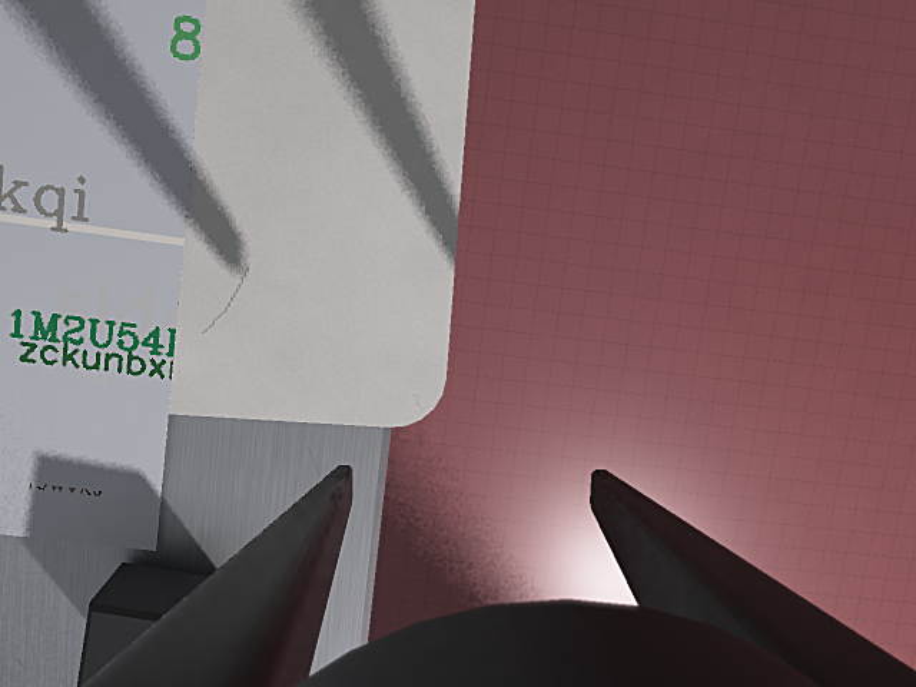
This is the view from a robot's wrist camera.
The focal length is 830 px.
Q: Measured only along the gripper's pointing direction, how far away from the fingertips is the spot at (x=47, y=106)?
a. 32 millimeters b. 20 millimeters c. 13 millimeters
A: a
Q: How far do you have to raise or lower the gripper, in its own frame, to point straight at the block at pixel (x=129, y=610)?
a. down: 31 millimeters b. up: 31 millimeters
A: a
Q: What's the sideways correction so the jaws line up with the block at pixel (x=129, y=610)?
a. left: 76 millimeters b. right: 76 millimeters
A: a
